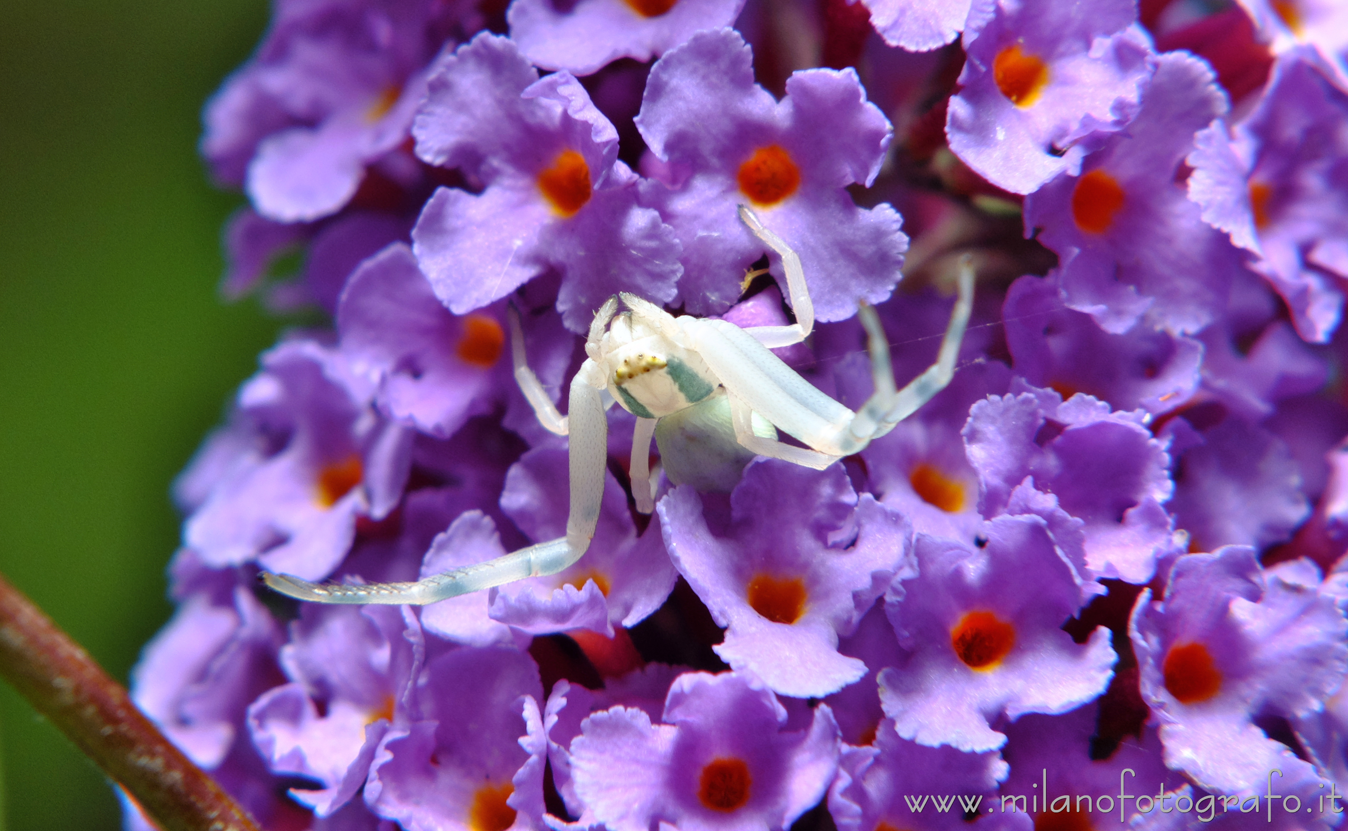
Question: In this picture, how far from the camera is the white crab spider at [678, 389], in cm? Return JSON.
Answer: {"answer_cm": 4.7}

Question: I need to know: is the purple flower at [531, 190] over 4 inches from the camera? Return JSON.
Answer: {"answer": false}

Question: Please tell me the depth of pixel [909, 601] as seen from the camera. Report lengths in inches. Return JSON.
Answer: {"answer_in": 1.8}

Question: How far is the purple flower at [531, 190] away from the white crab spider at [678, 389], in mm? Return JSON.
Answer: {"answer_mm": 9}

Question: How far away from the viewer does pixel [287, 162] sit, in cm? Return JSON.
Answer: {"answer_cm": 6.1}

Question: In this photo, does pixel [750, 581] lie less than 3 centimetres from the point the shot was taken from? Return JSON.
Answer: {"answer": false}

